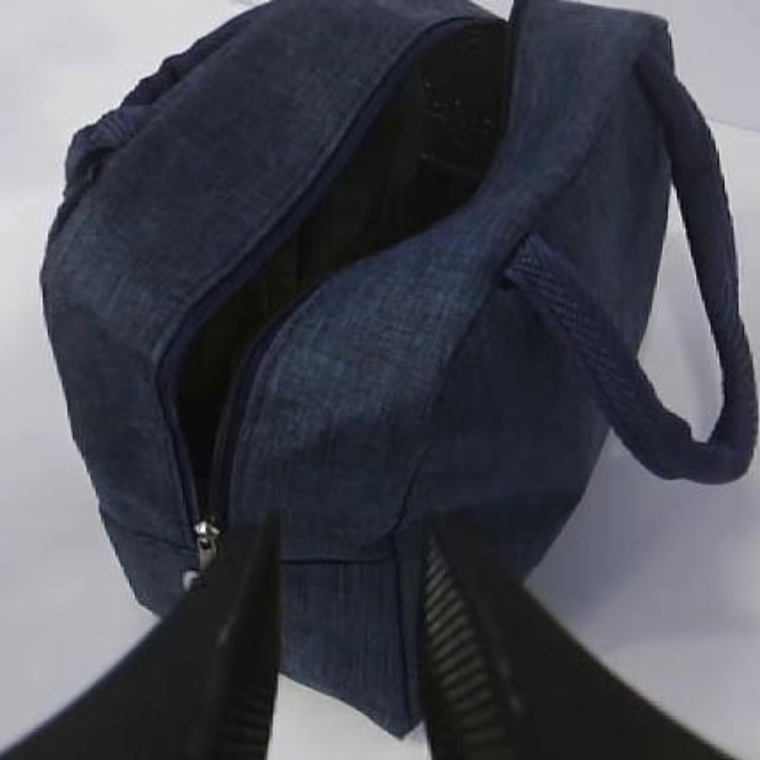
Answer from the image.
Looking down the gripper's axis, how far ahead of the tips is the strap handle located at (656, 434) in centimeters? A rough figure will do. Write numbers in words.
ten centimetres

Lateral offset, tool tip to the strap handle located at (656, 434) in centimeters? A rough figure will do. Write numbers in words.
eight centimetres right

